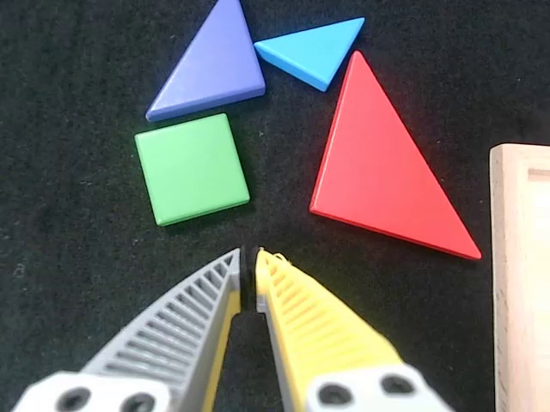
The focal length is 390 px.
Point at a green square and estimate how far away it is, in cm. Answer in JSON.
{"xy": [192, 169], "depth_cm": 15.7}
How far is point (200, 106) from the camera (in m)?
0.164
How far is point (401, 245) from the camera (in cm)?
16.5
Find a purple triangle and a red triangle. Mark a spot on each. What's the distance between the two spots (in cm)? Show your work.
Purple triangle: pixel (216, 69), depth ≈ 16.4 cm
Red triangle: pixel (378, 176), depth ≈ 16.4 cm
Difference across the image ≈ 8.2 cm
Depth difference = 16.4 − 16.4 = 0.0 cm
Straight-line distance = √(difference across the image² + depth difference²) = √(8.2² + 0.0²) = 8.2 cm
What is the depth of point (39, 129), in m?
0.172
